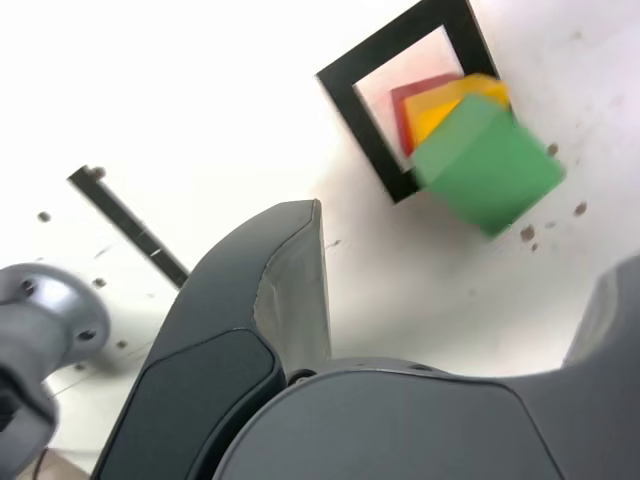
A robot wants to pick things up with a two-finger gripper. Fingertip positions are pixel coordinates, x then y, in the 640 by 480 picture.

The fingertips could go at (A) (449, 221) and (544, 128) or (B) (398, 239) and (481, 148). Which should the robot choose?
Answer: A

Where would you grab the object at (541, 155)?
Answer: [[425, 241], [560, 81]]

